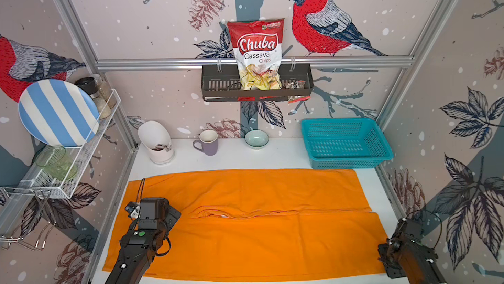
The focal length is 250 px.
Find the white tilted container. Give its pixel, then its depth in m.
(155, 137), 1.099 m
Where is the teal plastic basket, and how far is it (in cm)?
(340, 143), 123.5 cm
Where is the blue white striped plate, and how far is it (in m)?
(62, 114), 0.748 m
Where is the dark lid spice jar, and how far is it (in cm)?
(88, 83), 80.5 cm
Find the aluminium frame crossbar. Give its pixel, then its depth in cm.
(99, 65), 94.1 cm
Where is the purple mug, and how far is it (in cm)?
(208, 138), 117.0 cm
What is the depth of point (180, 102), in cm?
112.0
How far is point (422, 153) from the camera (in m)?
0.93
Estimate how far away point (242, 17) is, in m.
0.86
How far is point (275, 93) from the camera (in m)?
0.90
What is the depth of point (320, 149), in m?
1.21
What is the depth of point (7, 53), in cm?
63.1
